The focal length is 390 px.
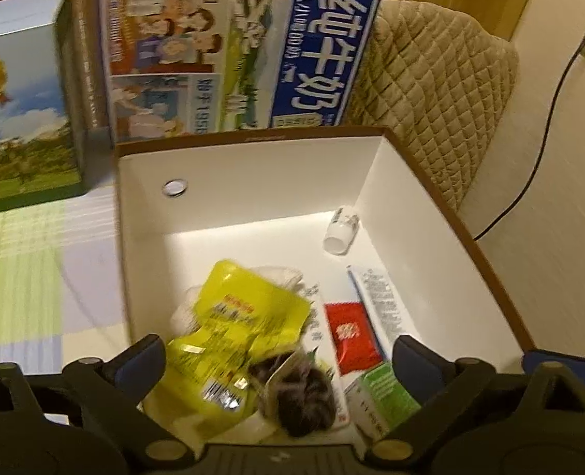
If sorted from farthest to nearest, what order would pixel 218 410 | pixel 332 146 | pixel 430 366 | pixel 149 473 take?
1. pixel 332 146
2. pixel 218 410
3. pixel 430 366
4. pixel 149 473

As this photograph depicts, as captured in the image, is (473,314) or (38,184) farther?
(38,184)

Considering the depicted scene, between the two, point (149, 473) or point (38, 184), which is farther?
point (38, 184)

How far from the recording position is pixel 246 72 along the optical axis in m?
0.38

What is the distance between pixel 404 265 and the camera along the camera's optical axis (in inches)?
14.20

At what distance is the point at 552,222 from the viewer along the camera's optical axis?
0.62m

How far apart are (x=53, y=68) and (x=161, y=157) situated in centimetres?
12.9

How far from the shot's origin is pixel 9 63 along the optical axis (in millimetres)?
232

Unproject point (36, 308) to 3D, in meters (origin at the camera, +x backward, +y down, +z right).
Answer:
(-0.287, 0.063, -0.228)

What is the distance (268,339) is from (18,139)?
0.29 meters

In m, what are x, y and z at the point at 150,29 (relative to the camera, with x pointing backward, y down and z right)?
(-0.317, -0.202, -0.135)

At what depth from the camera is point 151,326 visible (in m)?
0.30

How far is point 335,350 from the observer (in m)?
0.31

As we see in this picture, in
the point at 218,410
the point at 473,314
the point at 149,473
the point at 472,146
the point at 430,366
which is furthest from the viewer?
the point at 472,146

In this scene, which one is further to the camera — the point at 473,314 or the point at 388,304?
the point at 388,304

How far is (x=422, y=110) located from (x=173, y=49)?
40.2cm

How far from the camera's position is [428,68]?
0.51 m

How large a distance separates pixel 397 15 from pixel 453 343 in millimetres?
404

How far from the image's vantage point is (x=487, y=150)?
28.87 inches

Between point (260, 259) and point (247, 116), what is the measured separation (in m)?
0.17

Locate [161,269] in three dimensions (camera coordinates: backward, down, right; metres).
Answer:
(-0.339, 0.029, -0.119)

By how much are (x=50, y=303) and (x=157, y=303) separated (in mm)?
102

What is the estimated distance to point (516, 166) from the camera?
67.3 cm
